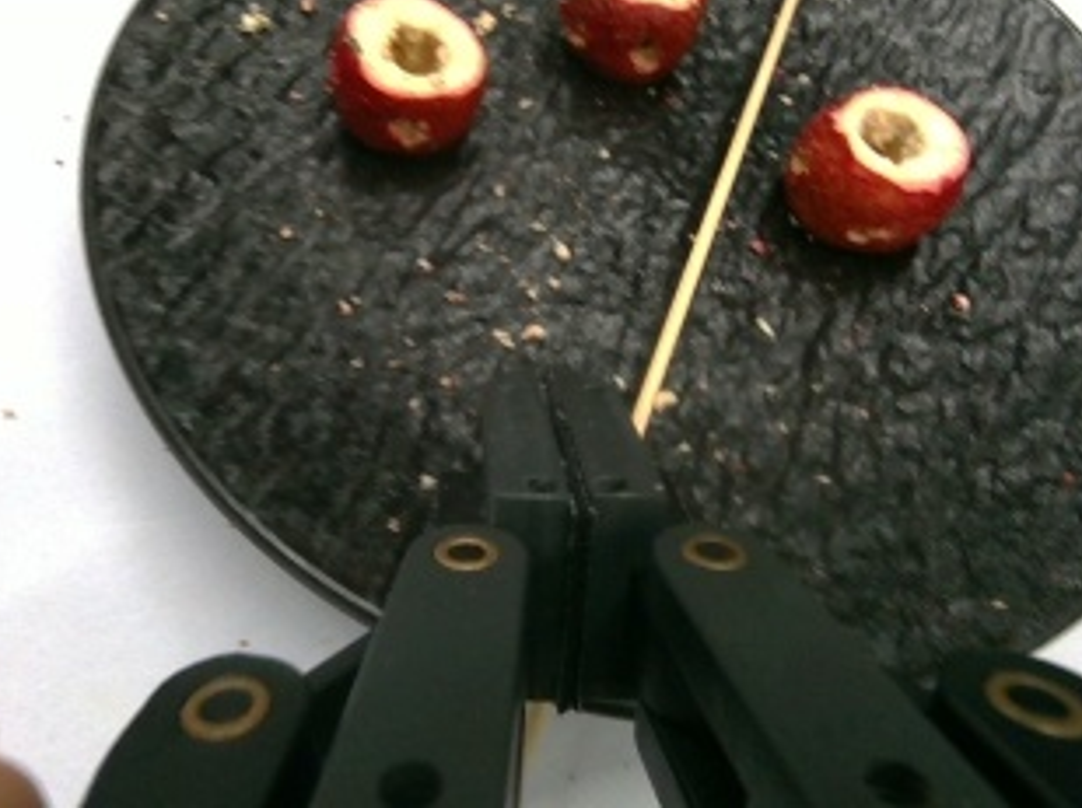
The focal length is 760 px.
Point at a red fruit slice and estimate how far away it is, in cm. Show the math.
Pixel: (407, 61)
Opposite edges: (330, 73), (484, 73)
Apparent span = 484 - 330 = 154 px
True span ≈ 2.9 cm
Depth = focal length * true span / apparent span = 760 * 2.9 / 154 = 14.3 cm
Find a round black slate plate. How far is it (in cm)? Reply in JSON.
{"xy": [950, 449], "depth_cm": 13.0}
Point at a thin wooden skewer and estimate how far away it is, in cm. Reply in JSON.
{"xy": [667, 348], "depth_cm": 13.9}
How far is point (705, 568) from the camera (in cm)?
6.9
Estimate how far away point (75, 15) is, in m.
0.175
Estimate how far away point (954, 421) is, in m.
0.133
